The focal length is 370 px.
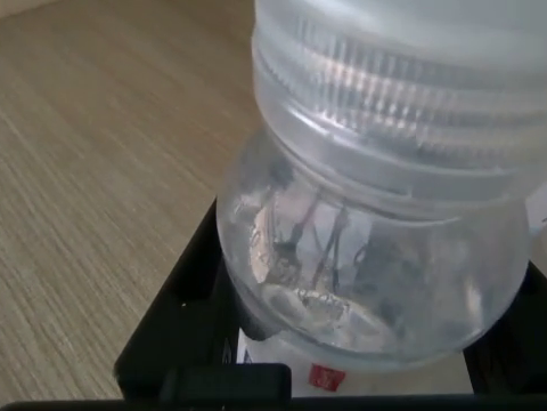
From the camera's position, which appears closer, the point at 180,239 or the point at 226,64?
the point at 180,239

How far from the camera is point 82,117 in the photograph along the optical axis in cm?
28.5

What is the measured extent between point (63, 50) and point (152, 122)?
0.400ft

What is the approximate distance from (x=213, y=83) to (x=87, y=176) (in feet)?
0.40

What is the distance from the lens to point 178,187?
0.25 metres

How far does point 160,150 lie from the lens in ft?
0.88

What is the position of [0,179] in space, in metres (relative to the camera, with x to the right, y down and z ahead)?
(-0.175, -0.017, 0.253)

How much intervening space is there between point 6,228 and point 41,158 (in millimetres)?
55

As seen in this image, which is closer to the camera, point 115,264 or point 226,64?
point 115,264

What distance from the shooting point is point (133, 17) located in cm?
36.1

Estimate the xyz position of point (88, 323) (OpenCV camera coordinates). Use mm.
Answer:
(-96, 62, 202)

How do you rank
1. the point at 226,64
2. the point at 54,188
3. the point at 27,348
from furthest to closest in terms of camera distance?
the point at 226,64, the point at 54,188, the point at 27,348

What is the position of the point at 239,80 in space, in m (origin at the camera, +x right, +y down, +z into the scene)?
(-0.027, -0.105, 0.314)

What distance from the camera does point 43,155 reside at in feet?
0.87

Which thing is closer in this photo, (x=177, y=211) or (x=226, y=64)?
(x=177, y=211)

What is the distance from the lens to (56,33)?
34.2 cm

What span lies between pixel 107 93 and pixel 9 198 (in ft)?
0.35

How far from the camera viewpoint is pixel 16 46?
331mm

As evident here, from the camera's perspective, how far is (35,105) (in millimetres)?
291

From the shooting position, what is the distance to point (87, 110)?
0.29 metres

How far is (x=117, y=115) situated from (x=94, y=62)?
0.07 meters

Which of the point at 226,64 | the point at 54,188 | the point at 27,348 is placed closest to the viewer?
the point at 27,348

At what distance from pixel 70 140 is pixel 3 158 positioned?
41 mm
